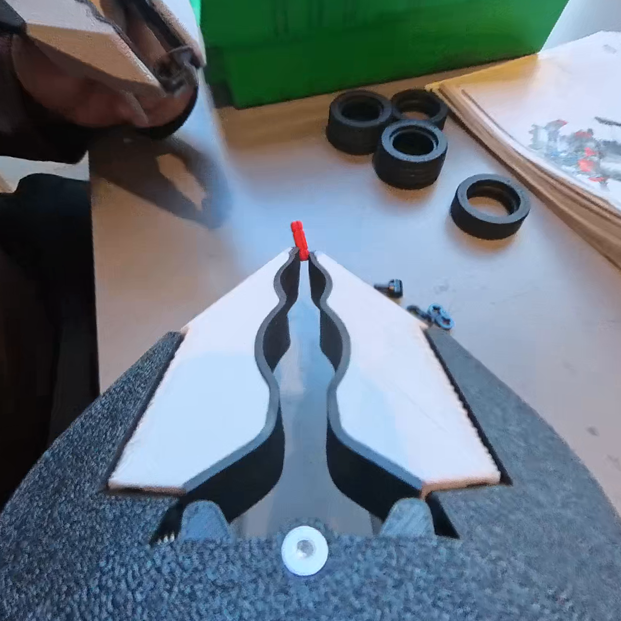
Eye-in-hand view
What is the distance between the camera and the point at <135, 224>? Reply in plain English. 24.7 centimeters from the camera.
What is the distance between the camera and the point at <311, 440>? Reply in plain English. 18.2 centimeters from the camera.
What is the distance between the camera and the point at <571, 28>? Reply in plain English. 35.7 centimeters from the camera.
